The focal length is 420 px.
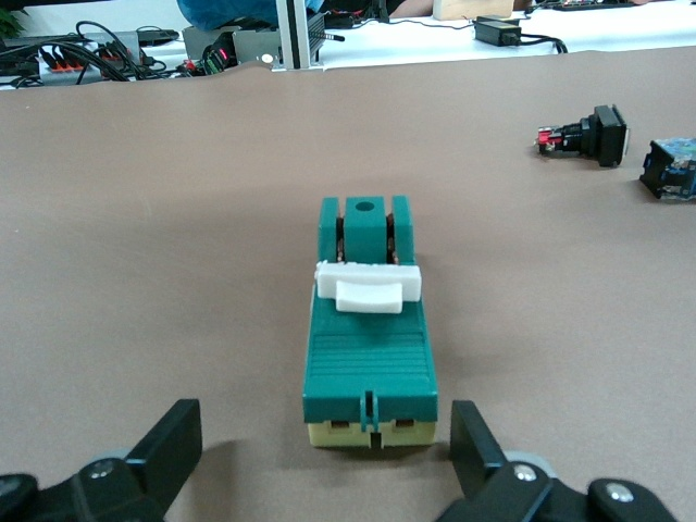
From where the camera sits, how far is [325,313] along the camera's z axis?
0.162 m

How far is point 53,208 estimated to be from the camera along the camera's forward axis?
0.314 meters

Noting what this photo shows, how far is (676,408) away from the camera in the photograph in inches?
6.11

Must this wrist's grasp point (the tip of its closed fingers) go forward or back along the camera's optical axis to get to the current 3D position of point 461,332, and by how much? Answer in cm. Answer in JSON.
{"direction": "forward", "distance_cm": 2.8}

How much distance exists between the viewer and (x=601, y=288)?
21.1cm

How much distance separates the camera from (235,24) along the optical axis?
2.449ft

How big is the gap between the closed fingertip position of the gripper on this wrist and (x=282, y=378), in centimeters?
2.6

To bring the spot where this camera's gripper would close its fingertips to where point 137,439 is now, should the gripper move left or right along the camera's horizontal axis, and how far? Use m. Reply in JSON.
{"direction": "left", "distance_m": 0.069}

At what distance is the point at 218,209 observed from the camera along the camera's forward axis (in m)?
0.300

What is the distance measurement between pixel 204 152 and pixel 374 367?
1.052 ft

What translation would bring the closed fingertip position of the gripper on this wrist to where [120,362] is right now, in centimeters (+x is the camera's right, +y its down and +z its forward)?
(-9.3, -1.9, 2.3)

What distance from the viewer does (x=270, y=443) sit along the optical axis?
0.152m

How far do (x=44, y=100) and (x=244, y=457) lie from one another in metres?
0.659

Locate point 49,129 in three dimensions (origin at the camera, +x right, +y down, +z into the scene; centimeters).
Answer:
(-34.3, -15.4, 47.4)

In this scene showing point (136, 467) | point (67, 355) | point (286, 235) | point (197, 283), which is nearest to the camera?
point (136, 467)

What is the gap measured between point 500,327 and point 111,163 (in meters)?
0.365

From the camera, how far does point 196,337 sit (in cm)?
19.7

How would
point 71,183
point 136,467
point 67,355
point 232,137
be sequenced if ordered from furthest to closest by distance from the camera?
point 232,137 → point 71,183 → point 67,355 → point 136,467

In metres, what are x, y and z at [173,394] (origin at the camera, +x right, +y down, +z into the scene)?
(-0.073, 0.053, 0.172)

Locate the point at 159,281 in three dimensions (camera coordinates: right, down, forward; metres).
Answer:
(-0.107, 0.009, 0.235)

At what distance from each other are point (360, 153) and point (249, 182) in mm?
101

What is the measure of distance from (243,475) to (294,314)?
3.19 inches

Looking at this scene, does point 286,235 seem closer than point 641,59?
Yes

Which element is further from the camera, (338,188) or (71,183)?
(71,183)

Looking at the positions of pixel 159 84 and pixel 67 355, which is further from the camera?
pixel 159 84

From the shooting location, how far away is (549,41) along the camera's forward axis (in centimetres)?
76.4

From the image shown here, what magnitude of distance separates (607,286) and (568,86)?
40.9 cm
